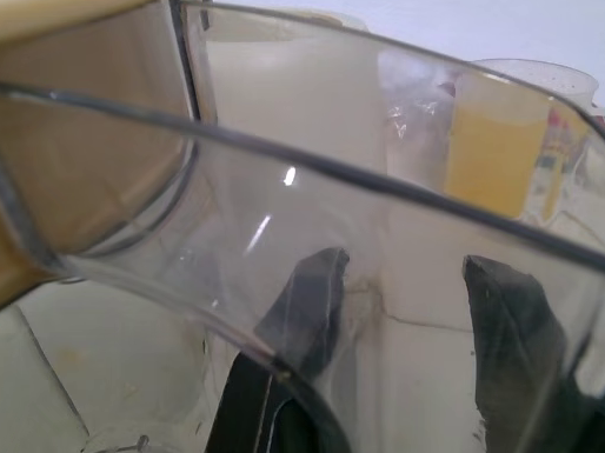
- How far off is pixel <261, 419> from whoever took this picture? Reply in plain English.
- Pixel <261, 419> sits about 6 cm away.
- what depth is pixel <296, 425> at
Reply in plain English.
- It's roughly 6 cm from the lens.
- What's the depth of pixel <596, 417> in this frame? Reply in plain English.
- About 6 cm from the camera.
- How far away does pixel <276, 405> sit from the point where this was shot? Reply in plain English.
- About 6 cm.
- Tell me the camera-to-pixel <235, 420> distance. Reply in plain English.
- Pixel <235, 420> sits about 6 cm away.
